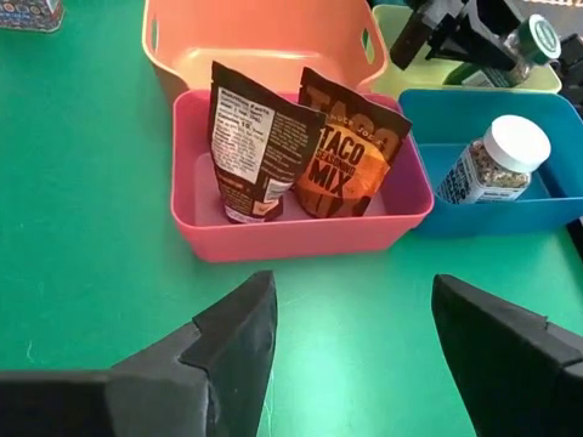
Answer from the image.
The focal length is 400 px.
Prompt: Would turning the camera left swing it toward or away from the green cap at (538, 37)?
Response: Away from.

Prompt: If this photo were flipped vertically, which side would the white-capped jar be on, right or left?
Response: Right.

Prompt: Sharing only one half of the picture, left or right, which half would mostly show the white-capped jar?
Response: Right.

